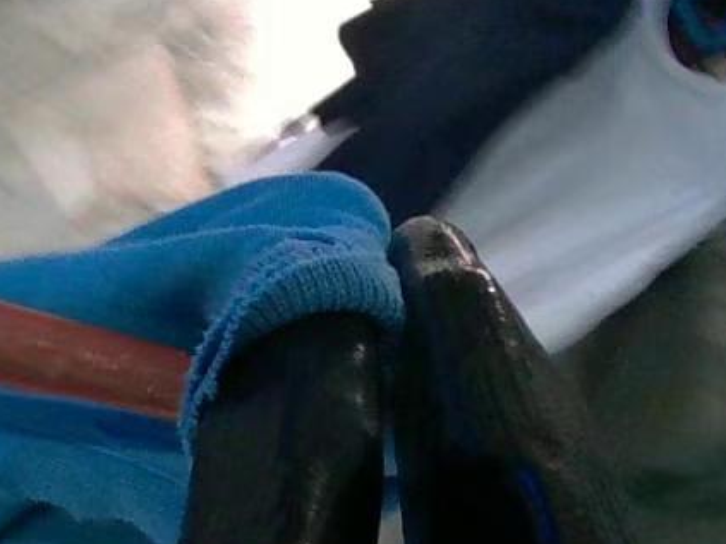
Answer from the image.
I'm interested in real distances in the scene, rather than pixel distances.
[request] how far is it the point at column 671, row 90 to the point at column 682, row 83
Round it. Tell me briefly.
[reply] About 1 centimetre.
[request] how far is it the point at column 268, row 285 to the point at column 270, row 241
Round it. Tell me briefly.
[reply] About 1 centimetre.
[request] how far is it the point at column 273, row 352 to the point at column 349, row 290
Round it. Tell me briefly.
[reply] About 1 centimetre.
[request] Would you say the point at column 273, row 352 lies more than 20 centimetres from where the camera is? (Y/N)
[reply] N
[request] Could you estimate how far the point at column 268, row 285 is from the camera? Round it. Tell me briefly.
[reply] 6 centimetres, roughly.
